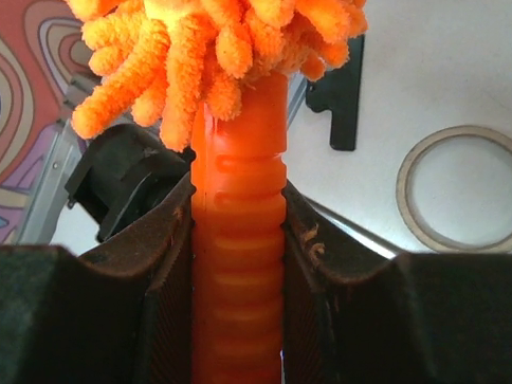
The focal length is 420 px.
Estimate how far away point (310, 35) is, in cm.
9.8
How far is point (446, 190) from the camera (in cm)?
30.2
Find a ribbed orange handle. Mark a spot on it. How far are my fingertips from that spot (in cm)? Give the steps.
Where the fingertips would meet: pixel (240, 184), depth ≈ 14.9 cm
Ribbed orange handle: pixel (238, 176), depth ≈ 10.0 cm
Ahead = object depth − fingertip depth = 10.0 − 14.9 = -4.9 cm
Right of the fingertips ≈ 0.0 cm
Down from the fingertips ≈ -0.8 cm
Straight-line distance = √(ahead² + right² + down²) = √((-4.9)² + 0.0² + (-0.8)²) = 5.0 cm
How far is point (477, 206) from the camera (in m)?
0.290
